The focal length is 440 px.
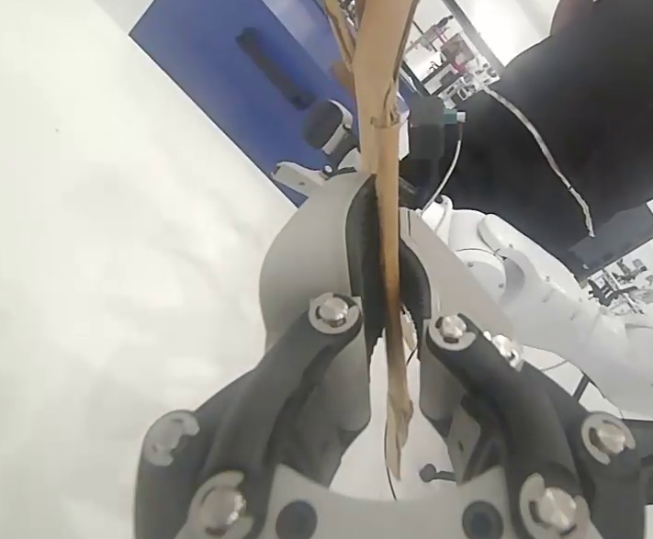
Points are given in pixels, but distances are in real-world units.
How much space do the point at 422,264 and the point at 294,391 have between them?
4.6 centimetres

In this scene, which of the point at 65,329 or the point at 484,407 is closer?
the point at 484,407

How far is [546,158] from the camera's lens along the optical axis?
75.2 centimetres

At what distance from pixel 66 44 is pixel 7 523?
18.58 inches

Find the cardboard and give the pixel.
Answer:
[385, 38]

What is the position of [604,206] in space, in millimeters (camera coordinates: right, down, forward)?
(530, -117, 762)

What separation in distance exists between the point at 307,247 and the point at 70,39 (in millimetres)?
561

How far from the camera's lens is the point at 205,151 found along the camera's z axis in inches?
23.07

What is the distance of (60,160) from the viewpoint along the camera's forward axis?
0.418m

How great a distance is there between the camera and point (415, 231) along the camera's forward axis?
0.395 ft

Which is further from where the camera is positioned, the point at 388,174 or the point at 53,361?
the point at 53,361

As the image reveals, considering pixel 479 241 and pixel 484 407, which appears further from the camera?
pixel 479 241

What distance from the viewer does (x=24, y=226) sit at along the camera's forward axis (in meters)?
0.363

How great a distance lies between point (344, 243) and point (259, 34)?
0.630m

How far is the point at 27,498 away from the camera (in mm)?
277

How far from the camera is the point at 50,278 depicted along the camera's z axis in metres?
0.356

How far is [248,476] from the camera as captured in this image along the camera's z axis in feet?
0.225

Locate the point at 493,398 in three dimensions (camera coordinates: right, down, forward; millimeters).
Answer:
(29, 23, 76)
